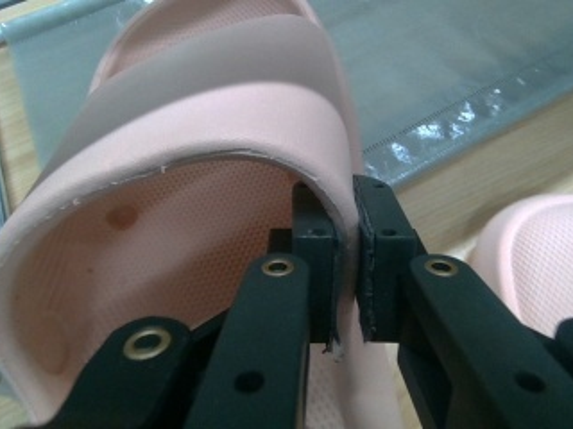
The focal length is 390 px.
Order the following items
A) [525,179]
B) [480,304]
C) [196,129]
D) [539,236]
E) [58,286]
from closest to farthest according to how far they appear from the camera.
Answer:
[480,304]
[196,129]
[58,286]
[539,236]
[525,179]

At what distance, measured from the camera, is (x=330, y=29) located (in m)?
0.26

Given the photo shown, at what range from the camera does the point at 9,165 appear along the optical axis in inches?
9.55

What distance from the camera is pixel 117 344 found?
5.9 cm

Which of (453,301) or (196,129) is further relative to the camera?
(196,129)

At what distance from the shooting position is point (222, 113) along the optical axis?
91 millimetres

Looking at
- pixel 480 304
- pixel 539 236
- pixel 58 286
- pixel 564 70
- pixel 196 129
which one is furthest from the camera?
pixel 564 70

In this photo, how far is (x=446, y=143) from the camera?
0.21m

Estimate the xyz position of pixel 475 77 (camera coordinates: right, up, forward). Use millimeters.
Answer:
(116, 84, 230)

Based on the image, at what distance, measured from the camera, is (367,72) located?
0.24 m

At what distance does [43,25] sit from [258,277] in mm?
327

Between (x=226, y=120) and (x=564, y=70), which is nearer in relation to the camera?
(x=226, y=120)

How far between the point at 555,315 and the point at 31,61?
13.64 inches

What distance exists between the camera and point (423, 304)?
0.06 meters

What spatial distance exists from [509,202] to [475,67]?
9.6 centimetres

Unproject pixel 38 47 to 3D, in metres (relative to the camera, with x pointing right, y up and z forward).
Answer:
(-0.177, 0.120, 0.290)

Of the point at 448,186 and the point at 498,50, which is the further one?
the point at 498,50

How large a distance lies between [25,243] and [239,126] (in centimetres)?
5.3

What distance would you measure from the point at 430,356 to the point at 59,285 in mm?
99

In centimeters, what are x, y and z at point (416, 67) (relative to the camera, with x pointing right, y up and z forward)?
(8.2, 9.3, 24.0)

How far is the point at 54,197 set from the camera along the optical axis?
0.278ft

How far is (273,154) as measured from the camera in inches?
3.33
